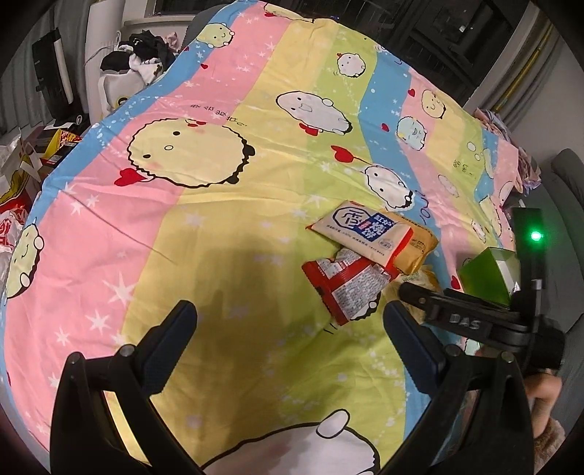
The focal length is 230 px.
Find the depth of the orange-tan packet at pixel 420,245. About 206 millimeters
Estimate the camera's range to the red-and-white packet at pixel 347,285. About 183 millimeters
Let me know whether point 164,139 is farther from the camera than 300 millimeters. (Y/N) N
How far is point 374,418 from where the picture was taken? About 132 millimeters
